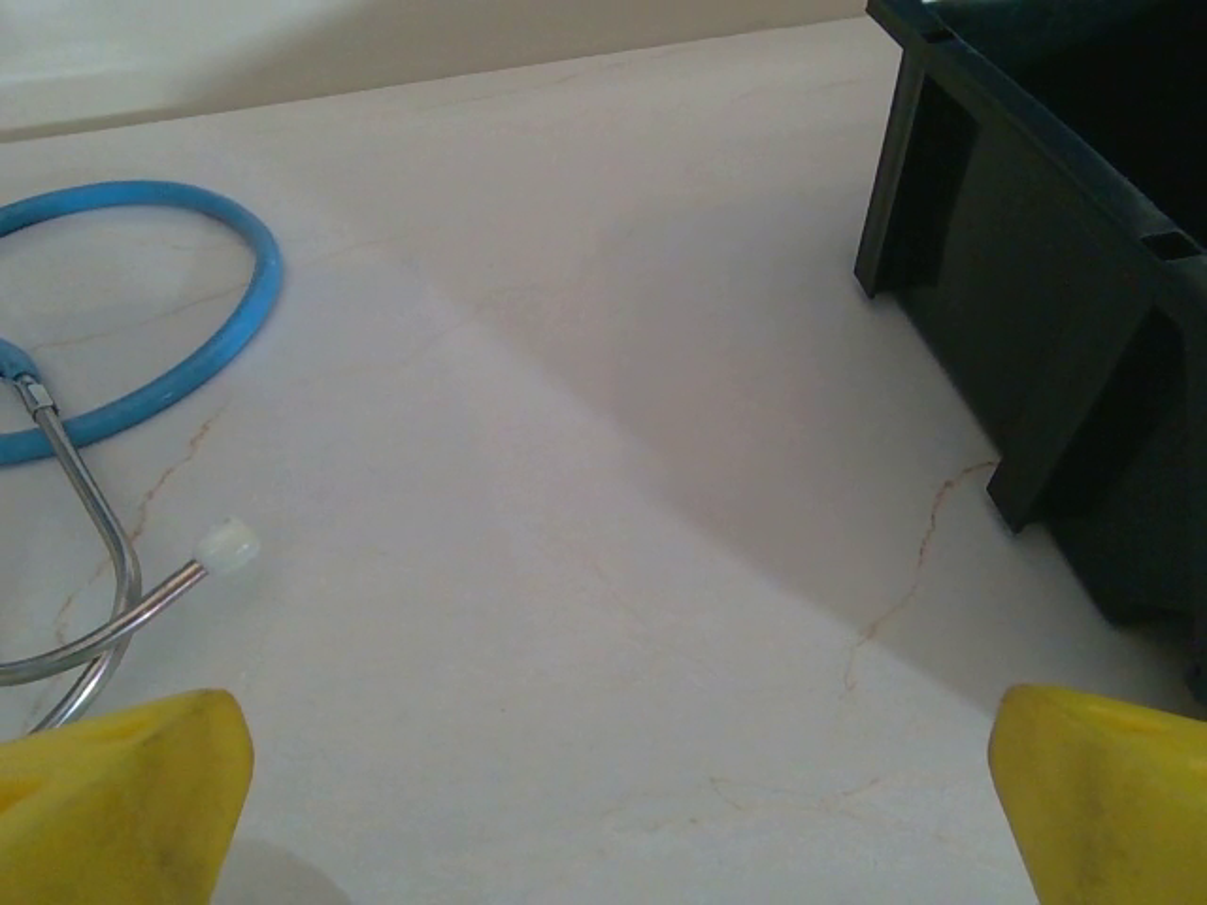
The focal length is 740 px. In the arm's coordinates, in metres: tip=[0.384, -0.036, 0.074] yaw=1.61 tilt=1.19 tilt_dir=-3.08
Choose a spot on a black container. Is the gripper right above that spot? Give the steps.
Black container: pixel (1057, 283)
Going straight down, the gripper lands at: (635, 858)
Offset right in the image ≈ 0.093 m
Offset up in the image ≈ 0.091 m
Image right, in the arm's axes = (cos(yaw), sin(yaw)) = (cos(1.61), sin(1.61)) = (-0.039, 0.999)
Image up, in the arm's axes = (-sin(yaw), cos(yaw)) = (-0.999, -0.039)
Move = offset right × image right + offset up × image up = 0.093 × (-0.039, 0.999) + 0.091 × (-0.999, -0.039) = (-0.095, 0.089) m
Goal = tip + move = (0.384, -0.036) + (-0.095, 0.089) = (0.289, 0.053) m
Distance to move = √((-0.095)² + 0.089²) = 0.130 m
Lined up (within 0.02 m)? 0.130 ≥ 0.02, so no
